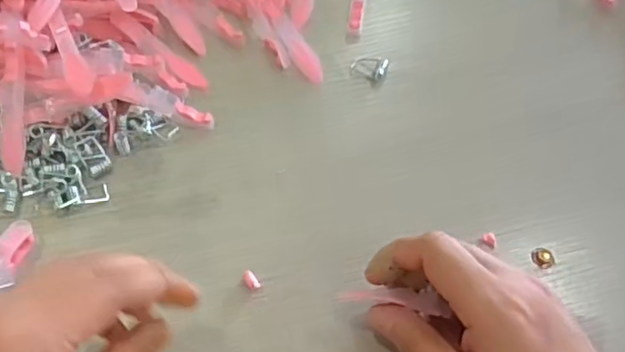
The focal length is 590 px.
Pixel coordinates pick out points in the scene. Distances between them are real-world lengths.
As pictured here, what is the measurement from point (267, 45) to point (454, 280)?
0.221m

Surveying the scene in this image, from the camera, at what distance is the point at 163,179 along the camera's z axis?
35.0 centimetres

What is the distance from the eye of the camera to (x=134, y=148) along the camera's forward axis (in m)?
0.359

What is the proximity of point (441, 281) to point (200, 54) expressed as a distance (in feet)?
0.763

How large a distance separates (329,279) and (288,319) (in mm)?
31

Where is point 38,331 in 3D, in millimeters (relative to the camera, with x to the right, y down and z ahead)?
(-95, 54, 193)

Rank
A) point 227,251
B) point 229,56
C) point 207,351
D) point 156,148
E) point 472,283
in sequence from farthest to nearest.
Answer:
1. point 229,56
2. point 156,148
3. point 227,251
4. point 207,351
5. point 472,283

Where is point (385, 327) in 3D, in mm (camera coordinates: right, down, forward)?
(35, 73, 285)

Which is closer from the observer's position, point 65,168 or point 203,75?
point 65,168

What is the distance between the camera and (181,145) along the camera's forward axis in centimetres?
36.4

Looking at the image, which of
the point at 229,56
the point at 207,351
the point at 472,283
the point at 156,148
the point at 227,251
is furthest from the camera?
the point at 229,56

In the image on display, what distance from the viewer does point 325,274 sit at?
319mm

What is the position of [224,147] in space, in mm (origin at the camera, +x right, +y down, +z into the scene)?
(-55, -18, 366)

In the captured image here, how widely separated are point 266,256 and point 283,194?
0.043 metres

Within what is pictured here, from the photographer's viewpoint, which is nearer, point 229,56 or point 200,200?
point 200,200

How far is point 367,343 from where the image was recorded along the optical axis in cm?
30.0

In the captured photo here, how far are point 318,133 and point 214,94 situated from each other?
0.241 ft

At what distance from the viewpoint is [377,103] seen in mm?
394

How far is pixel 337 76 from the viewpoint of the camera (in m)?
0.402

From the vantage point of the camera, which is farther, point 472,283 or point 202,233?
point 202,233

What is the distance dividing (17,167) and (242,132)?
13.6 centimetres

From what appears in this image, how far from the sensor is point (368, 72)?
404 mm

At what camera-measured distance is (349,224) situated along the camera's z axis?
13.44 inches
